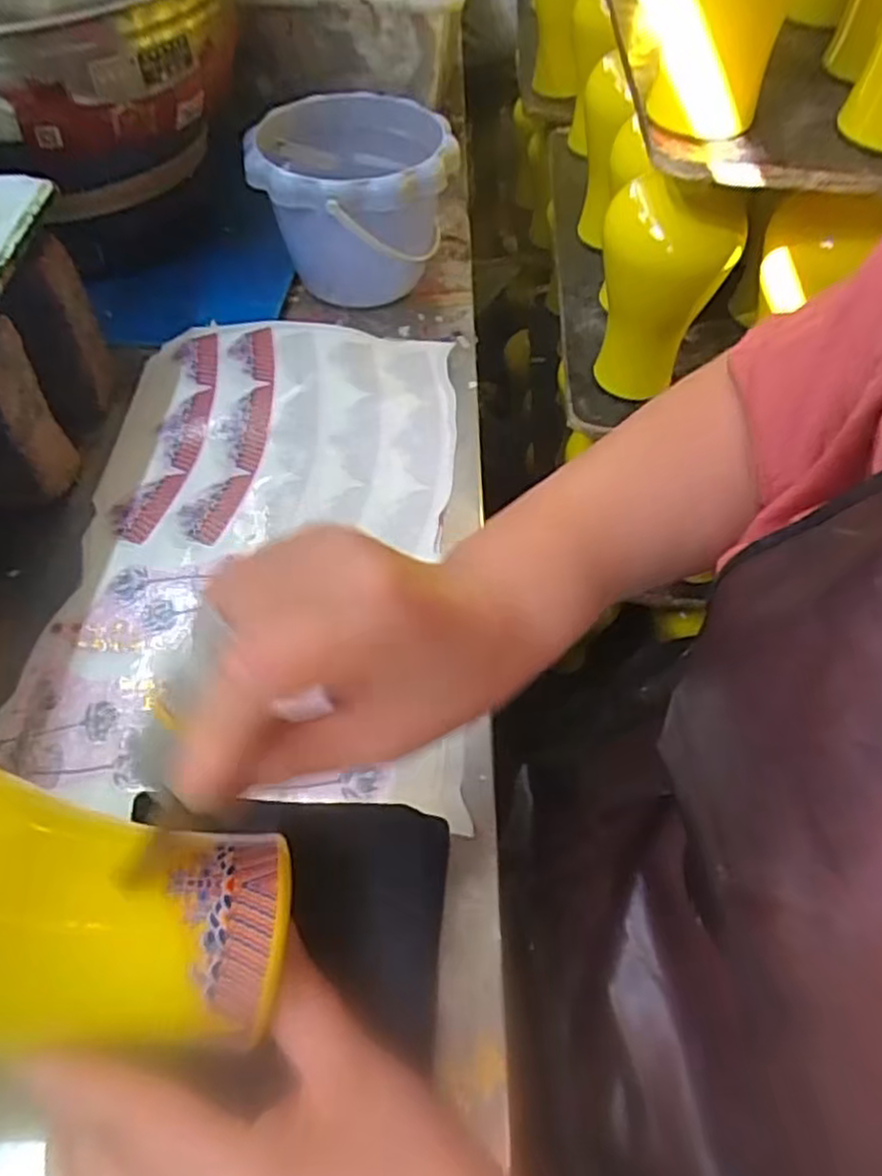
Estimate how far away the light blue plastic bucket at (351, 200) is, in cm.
59.8
